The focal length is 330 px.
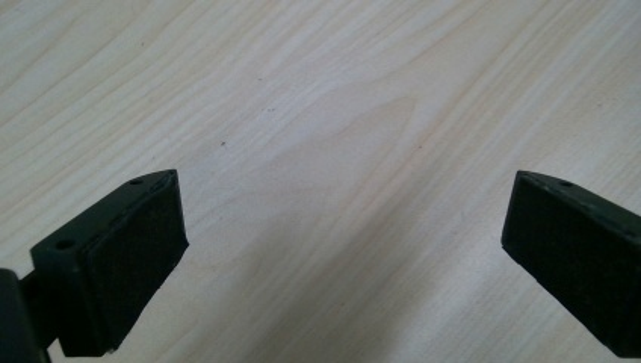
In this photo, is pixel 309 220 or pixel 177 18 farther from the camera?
pixel 177 18

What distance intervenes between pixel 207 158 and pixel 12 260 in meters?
0.087

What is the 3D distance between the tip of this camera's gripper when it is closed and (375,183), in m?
0.030

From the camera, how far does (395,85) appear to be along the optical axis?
0.149 meters

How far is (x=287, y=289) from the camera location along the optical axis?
0.425ft

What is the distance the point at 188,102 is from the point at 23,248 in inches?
3.51

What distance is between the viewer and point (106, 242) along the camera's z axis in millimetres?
60

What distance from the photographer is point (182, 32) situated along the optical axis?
155mm

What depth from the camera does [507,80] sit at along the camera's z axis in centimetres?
15.0

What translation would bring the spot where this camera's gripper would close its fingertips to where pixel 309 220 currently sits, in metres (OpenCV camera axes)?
(-0.015, 0.014, 0.024)

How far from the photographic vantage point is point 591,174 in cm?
14.0

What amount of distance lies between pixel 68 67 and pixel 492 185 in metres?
0.197

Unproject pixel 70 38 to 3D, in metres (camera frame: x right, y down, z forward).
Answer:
(-0.118, -0.068, 0.154)

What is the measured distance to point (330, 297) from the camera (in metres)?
0.129

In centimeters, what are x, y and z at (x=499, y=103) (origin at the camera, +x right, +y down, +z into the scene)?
(8.1, -3.5, 14.7)

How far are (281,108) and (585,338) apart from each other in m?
0.153

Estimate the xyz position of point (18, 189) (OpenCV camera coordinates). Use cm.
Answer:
(-12.8, 0.3, 13.8)

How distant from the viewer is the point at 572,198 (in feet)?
0.236

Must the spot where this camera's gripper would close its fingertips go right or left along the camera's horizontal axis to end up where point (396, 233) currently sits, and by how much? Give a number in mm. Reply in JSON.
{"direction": "right", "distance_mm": 21}

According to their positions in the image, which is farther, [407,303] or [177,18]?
[177,18]

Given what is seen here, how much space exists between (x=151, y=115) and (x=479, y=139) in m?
0.145

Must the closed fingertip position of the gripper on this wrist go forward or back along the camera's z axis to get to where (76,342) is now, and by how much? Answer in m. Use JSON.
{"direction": "back", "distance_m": 0.052}

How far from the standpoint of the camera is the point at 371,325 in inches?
4.98

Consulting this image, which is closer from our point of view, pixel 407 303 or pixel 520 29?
pixel 407 303

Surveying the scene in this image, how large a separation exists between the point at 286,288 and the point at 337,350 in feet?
0.099
